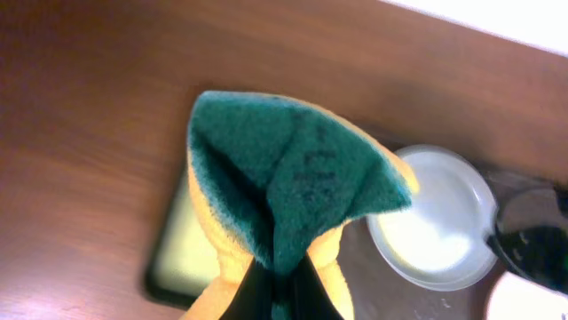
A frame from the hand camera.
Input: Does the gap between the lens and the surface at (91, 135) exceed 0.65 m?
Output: No
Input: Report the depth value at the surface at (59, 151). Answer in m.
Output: I'd say 0.406 m.
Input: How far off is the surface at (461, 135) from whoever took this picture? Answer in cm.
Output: Somewhere near 45.2 cm.
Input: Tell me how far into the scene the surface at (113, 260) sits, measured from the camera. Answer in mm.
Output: It's roughly 374 mm from the lens.
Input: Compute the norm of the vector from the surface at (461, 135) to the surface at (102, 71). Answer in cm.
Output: Estimated: 57.0 cm.
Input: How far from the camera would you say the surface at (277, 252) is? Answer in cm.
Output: 8.0 cm, roughly.
